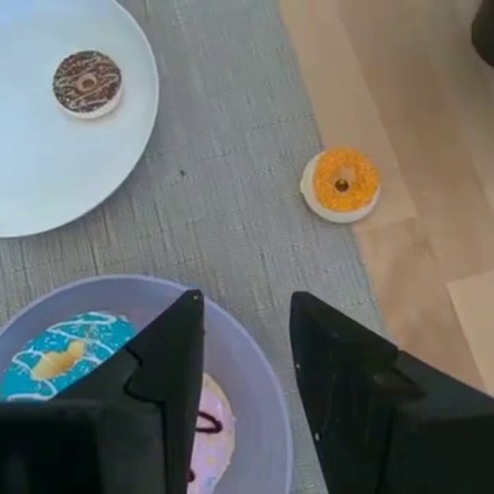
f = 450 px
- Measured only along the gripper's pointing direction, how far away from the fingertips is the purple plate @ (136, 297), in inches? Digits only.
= 6.3
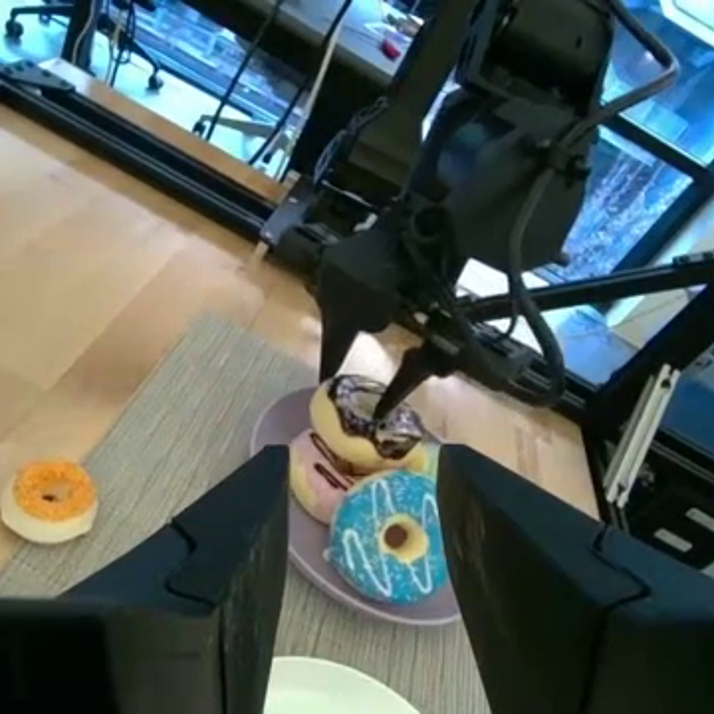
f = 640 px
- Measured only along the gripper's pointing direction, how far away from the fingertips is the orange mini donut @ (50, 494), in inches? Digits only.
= 8.3
